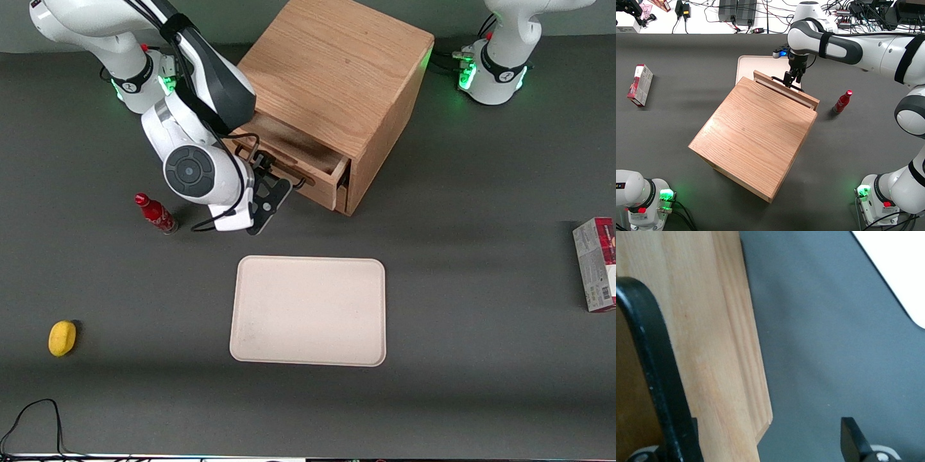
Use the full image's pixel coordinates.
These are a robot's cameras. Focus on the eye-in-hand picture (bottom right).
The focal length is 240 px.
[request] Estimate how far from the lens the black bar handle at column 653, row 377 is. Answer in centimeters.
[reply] Roughly 9.8 cm.
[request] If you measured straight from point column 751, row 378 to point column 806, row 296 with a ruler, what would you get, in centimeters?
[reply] Roughly 15.0 cm.
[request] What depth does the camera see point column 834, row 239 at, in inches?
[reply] Roughly 12.3 in.
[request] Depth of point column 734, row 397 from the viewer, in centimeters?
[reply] Roughly 20.9 cm.
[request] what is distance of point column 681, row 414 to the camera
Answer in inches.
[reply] Roughly 4.3 in.
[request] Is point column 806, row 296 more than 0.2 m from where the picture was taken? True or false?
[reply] True.
